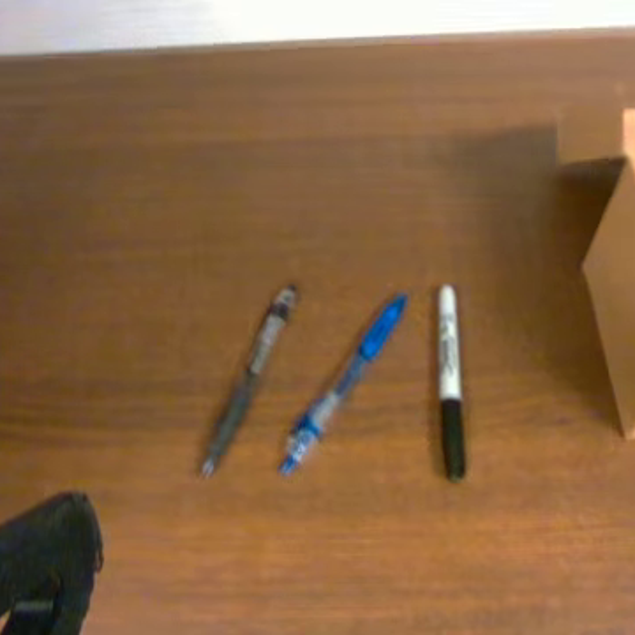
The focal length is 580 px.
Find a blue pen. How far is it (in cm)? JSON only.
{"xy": [306, 434], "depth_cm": 33.7}
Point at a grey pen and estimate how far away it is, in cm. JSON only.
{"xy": [283, 306], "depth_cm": 38.8}
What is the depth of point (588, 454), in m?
0.334
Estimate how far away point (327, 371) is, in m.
0.369
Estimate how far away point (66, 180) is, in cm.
47.5
